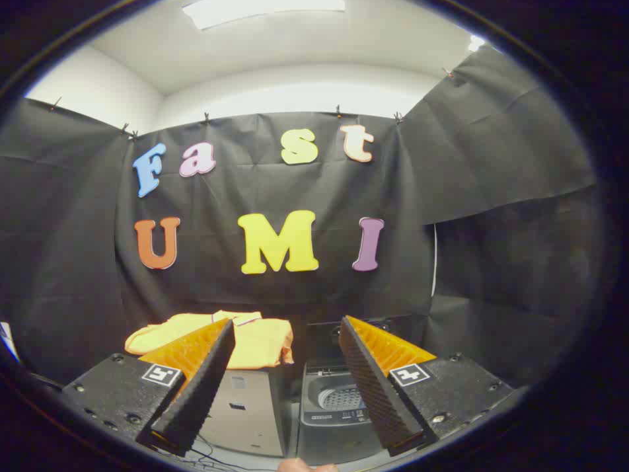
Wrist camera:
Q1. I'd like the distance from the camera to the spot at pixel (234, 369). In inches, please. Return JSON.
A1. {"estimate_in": 12.8}

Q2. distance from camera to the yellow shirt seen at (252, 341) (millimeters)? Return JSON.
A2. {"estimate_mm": 443}

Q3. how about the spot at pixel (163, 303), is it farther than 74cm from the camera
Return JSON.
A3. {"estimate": true}

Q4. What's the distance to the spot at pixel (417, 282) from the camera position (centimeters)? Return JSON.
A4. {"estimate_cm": 96.6}

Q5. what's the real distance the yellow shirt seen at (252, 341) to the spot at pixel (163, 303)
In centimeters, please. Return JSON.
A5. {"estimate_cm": 88.8}

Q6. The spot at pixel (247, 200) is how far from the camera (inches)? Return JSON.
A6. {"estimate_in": 38.6}

